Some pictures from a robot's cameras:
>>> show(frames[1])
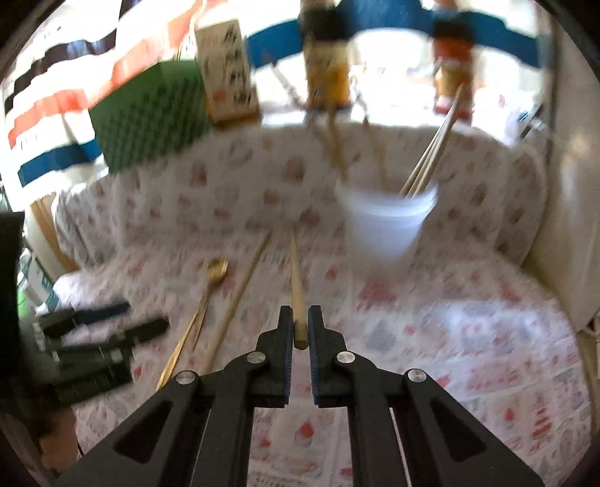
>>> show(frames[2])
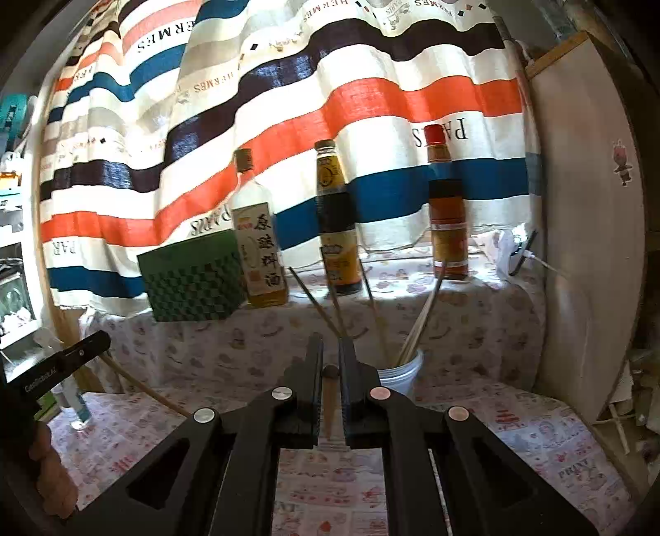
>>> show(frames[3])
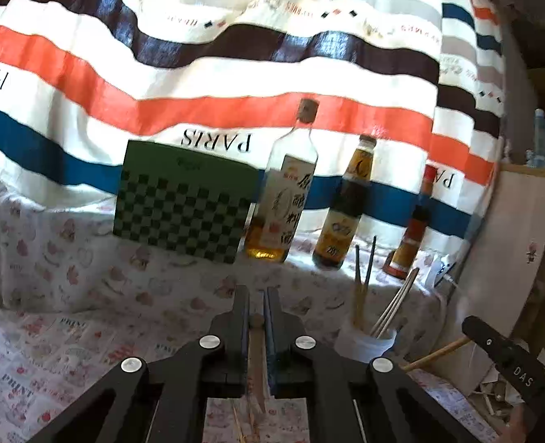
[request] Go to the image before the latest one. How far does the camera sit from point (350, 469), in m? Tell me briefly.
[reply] The scene depth at point (350, 469) is 0.231 metres.
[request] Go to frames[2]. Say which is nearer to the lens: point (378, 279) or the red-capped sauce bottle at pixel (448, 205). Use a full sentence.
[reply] Looking at point (378, 279) and the red-capped sauce bottle at pixel (448, 205), what sits nearer the lens is the red-capped sauce bottle at pixel (448, 205).
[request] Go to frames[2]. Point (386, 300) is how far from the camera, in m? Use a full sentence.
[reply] The estimated depth of point (386, 300) from the camera is 0.359 metres.
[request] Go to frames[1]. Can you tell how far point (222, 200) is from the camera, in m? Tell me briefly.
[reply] The camera is separated from point (222, 200) by 0.307 metres.
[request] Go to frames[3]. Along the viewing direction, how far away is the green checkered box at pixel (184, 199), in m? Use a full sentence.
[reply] The green checkered box at pixel (184, 199) is at a depth of 0.298 metres.
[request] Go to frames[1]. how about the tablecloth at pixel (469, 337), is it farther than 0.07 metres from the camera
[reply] yes
